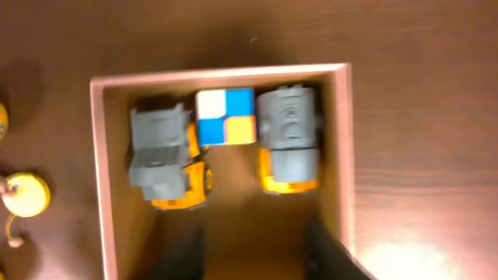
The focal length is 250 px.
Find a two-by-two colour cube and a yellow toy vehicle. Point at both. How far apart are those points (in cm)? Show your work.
Two-by-two colour cube: pixel (226, 105), depth ≈ 23.3 cm
Yellow toy vehicle: pixel (172, 173), depth ≈ 21.4 cm
Difference in the image plane ≈ 7.5 cm
Depth difference = 23.3 − 21.4 = 1.9 cm
Straight-line distance = √(difference in the image plane² + depth difference²) = √(7.5² + 1.9²) = 7.7 cm
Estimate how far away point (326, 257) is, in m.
0.065
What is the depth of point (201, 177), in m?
0.252
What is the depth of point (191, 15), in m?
0.285
